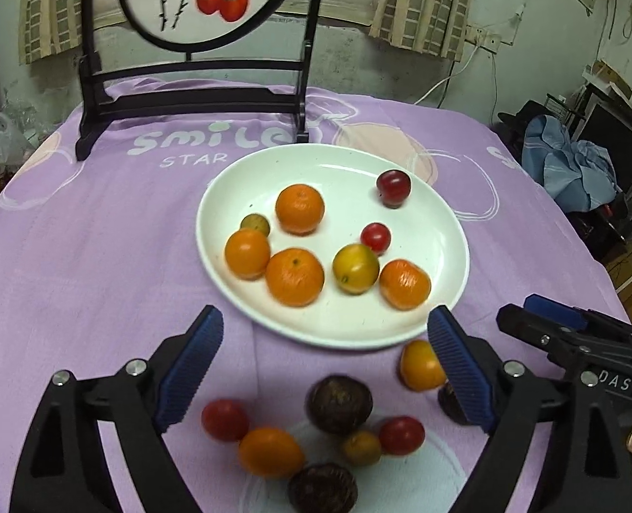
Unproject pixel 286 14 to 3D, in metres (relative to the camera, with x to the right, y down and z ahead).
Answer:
(-0.104, -0.780, 0.715)

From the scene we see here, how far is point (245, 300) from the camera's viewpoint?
20.8 centimetres

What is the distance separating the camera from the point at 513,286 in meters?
0.271

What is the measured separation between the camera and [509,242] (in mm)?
313

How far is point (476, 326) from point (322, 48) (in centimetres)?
98.6

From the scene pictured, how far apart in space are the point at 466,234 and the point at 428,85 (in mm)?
949

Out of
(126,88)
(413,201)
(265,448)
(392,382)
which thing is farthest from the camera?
(126,88)

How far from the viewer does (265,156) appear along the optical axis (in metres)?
0.317

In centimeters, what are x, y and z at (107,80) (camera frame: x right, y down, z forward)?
(-31.6, -25.1, 29.7)

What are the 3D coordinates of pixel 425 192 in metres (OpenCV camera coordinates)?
(0.126, -0.072, 0.316)

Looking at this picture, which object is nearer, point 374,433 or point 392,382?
point 374,433

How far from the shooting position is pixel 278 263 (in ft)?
0.695

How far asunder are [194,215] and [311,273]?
5.60 inches

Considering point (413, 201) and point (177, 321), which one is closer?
point (177, 321)

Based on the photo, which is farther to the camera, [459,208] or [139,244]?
[459,208]

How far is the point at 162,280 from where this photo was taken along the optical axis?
0.737ft

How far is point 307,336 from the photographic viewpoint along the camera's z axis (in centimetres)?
18.2

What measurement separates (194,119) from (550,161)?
3.622 ft

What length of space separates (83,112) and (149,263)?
304 mm

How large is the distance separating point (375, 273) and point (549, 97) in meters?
1.442

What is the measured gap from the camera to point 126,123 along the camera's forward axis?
1.246 feet

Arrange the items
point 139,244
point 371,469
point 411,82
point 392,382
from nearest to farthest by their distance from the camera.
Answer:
1. point 371,469
2. point 392,382
3. point 139,244
4. point 411,82

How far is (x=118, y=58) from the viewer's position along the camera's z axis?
0.690 m
